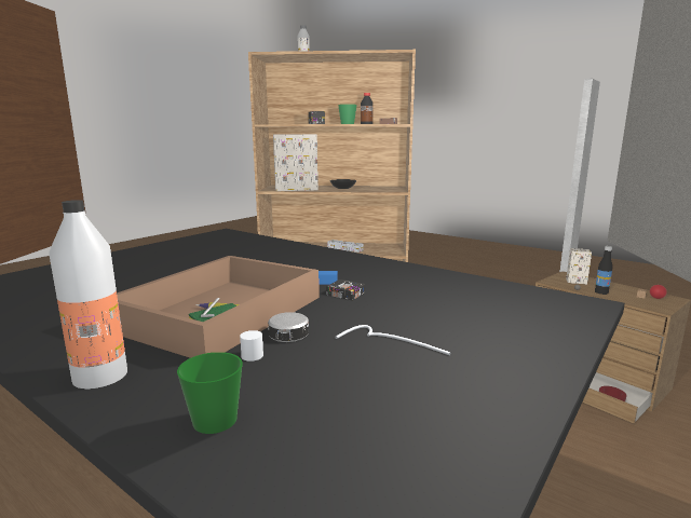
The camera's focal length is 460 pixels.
Input: Please tell me the depth of the can @ <288, 327> as seen from the camera. Measure in metres. Number only.
Output: 0.943
Input: Which is closer to the camera if you compare the surface at <54, 469> and the cup @ <212, 396>?
Output: cup @ <212, 396>
Input: Guess how far the box @ <346, 289> is from the lens. Measure in metres. Number only.
Output: 1.189
Input: How far away from the viewer does the surface at <629, 463> sit in metres? Number only.
Output: 1.776
Input: Looking at this photo, what's the depth of the surface at <241, 457> in metres? Number only.
Output: 0.619
